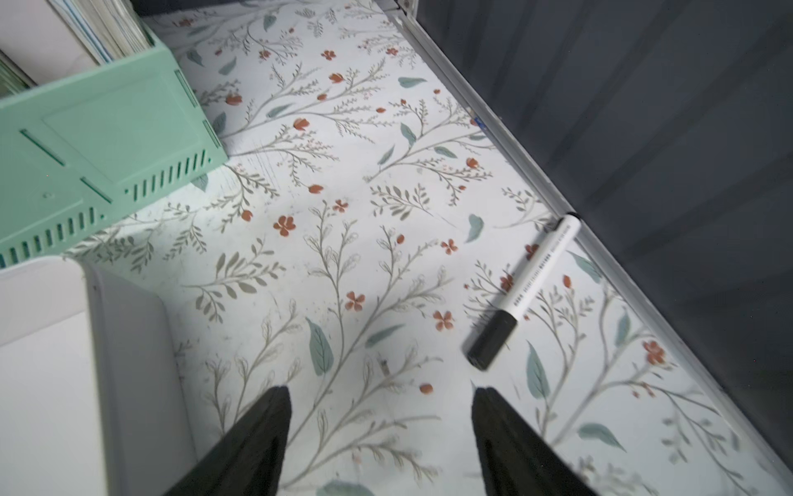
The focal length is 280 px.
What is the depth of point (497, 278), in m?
0.214
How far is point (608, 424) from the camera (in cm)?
17.4
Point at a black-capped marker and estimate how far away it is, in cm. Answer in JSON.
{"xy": [523, 295], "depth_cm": 19.3}
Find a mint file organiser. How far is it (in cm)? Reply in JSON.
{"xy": [98, 141], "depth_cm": 17.3}
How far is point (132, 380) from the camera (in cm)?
13.0
